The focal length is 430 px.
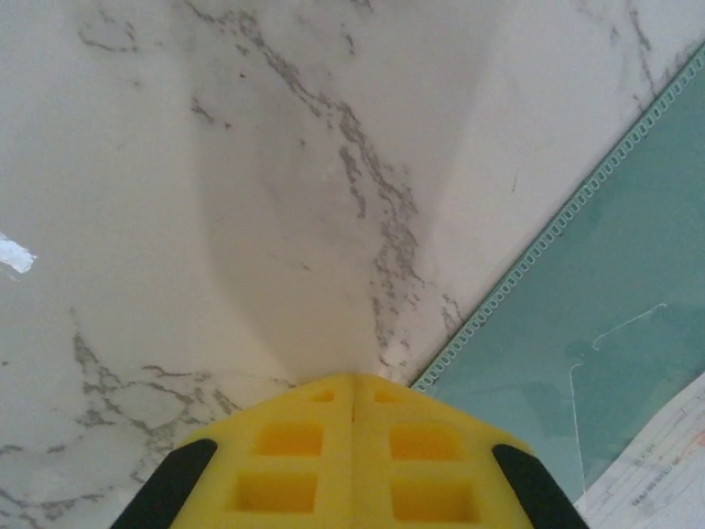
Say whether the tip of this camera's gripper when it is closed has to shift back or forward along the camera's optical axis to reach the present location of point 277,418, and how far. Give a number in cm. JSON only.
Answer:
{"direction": "back", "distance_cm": 2.4}

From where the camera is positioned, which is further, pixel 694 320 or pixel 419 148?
pixel 694 320

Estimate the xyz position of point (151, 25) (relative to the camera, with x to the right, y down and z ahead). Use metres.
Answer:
(-0.026, -0.031, 0.056)

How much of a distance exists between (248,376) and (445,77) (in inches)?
2.49

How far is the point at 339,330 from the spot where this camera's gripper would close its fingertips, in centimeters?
2.1

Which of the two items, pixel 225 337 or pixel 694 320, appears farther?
pixel 694 320

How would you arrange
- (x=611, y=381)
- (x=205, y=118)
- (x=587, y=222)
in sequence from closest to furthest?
(x=205, y=118) < (x=587, y=222) < (x=611, y=381)

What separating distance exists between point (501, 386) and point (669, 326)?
0.173 ft

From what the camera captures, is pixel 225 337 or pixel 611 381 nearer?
pixel 225 337

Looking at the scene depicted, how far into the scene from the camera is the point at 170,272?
0.07 meters

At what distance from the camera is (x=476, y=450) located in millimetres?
62

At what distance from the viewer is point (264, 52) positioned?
0.200 feet

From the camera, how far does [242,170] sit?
6.6cm

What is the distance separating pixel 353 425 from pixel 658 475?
5.53 inches

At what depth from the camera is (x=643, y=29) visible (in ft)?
0.26

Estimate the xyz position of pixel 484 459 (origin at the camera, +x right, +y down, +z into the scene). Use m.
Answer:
(0.019, 0.027, 0.060)

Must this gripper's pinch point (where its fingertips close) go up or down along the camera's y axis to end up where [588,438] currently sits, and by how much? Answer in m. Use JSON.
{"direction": "down", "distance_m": 0.022}

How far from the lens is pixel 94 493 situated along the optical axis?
81 mm

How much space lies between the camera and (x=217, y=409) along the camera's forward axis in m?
0.08

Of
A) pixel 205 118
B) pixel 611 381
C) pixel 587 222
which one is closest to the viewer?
pixel 205 118

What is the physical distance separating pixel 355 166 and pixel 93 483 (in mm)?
76

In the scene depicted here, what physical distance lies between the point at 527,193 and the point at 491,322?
0.095 feet

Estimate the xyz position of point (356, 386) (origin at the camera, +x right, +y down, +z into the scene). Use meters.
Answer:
(0.001, 0.024, 0.083)

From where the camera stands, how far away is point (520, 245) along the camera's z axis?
8.9cm

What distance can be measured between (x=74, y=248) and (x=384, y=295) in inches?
2.06

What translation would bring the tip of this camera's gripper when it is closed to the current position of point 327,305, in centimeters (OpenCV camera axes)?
(-0.5, -2.2, -1.5)

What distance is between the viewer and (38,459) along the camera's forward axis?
75 mm
